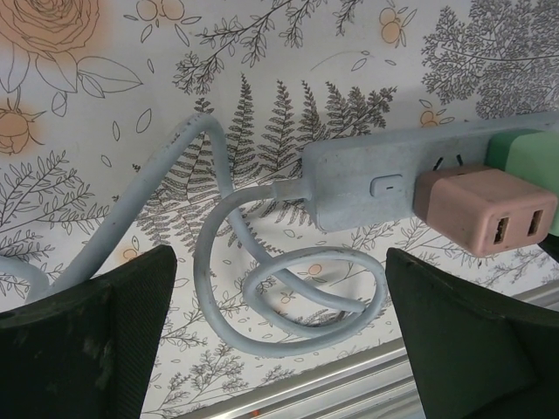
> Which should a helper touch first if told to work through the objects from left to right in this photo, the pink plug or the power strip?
the power strip
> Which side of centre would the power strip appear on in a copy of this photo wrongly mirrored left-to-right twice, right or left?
right
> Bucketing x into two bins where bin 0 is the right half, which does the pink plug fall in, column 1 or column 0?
column 0
